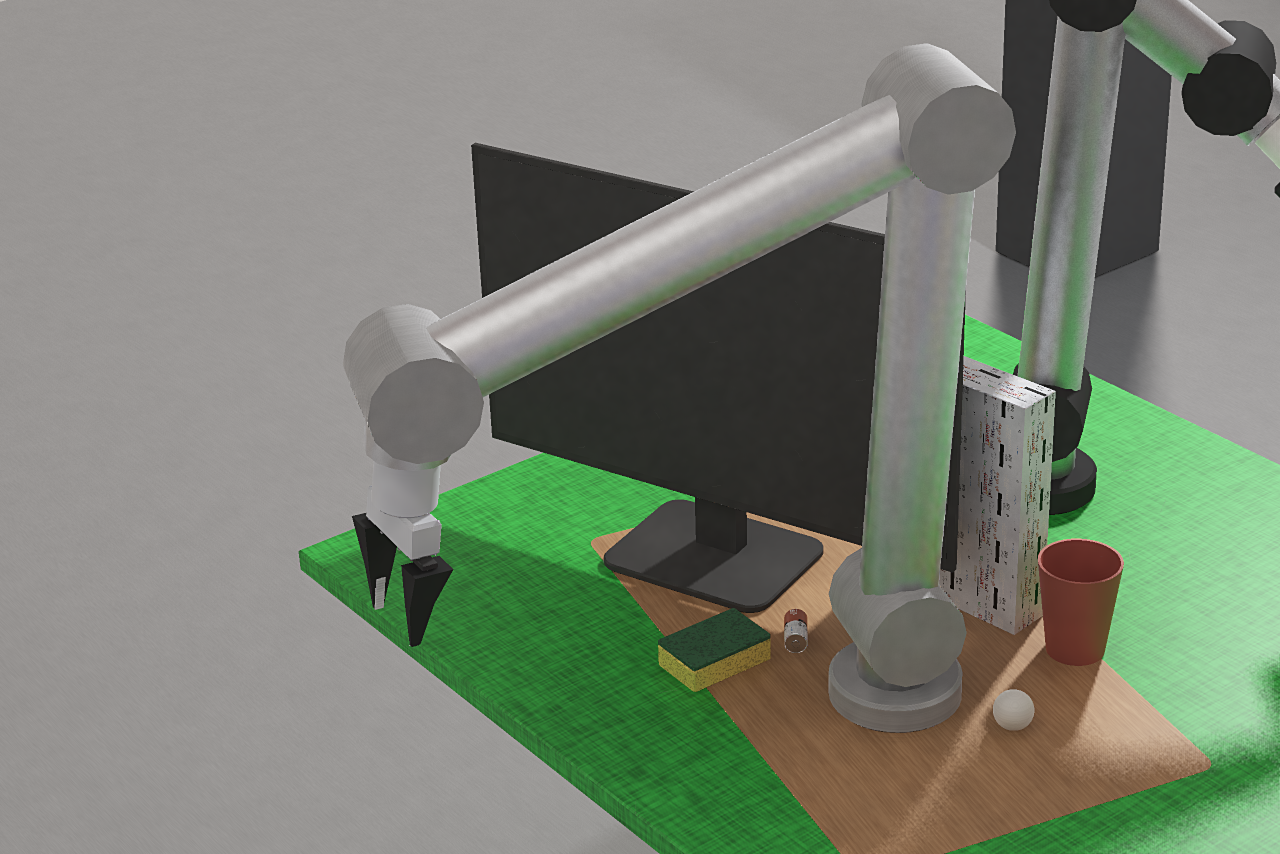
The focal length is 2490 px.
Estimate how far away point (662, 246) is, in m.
2.282
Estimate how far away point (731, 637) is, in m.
2.703
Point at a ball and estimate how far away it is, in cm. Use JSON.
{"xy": [1013, 710], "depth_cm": 256.9}
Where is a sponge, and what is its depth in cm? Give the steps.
Position in the image: (714, 649)
Endpoints: (666, 670), (762, 629)
Apparent size = √((762 − 666)² + (670 − 629)²) = 104 px
True size ≈ 11.5 cm
Depth = focal length × true size ÷ apparent size = 2490 × 11.5 ÷ 104 = 275.3 cm
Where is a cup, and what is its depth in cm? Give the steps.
Position in the image: (1078, 598)
Endpoints: (1081, 539), (1081, 665)
Apparent size = 665 − 539 = 126 px
True size ≈ 13.6 cm
Depth = focal length × true size ÷ apparent size = 2490 × 13.6 ÷ 126 = 268.8 cm
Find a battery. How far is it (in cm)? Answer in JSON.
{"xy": [795, 631], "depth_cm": 272.3}
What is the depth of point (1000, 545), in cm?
271.1
